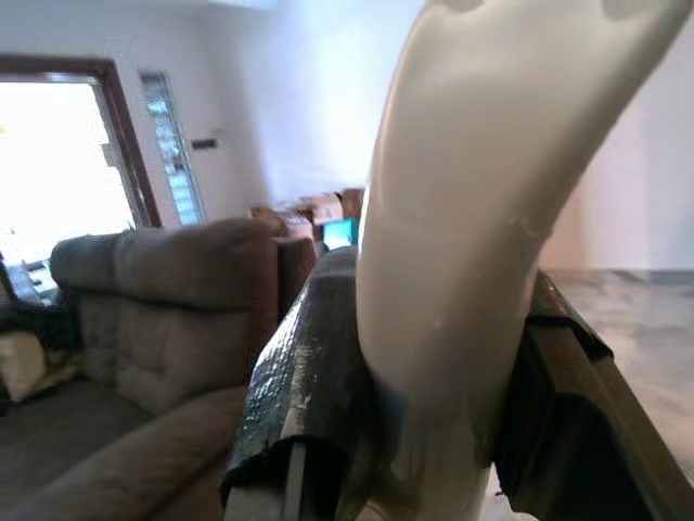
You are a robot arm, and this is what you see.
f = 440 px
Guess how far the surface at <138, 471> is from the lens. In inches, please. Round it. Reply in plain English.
I'd estimate 33 inches.

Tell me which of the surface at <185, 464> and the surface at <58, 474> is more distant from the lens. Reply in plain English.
The surface at <58, 474> is farther.

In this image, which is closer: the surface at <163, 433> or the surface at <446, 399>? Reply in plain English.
The surface at <446, 399> is in front.

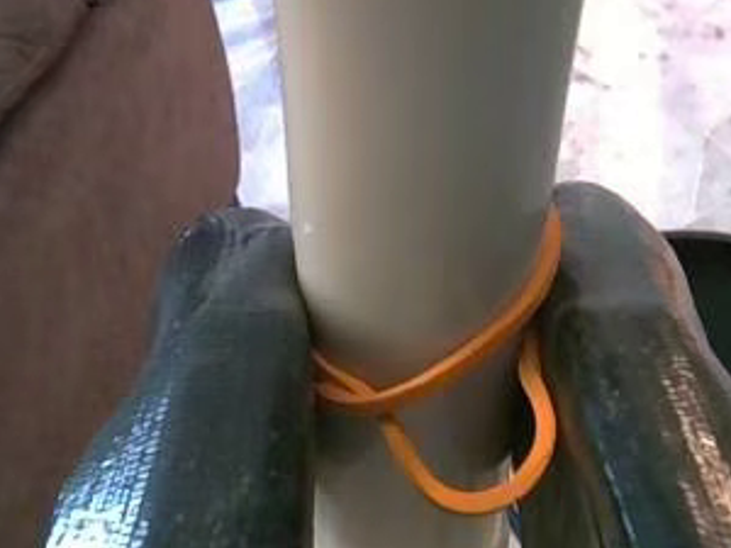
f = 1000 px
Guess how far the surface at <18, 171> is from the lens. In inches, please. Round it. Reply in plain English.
I'd estimate 35 inches.

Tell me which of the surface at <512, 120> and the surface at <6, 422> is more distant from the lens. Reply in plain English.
The surface at <6, 422> is farther.

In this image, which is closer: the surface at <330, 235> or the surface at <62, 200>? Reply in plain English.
The surface at <330, 235> is in front.

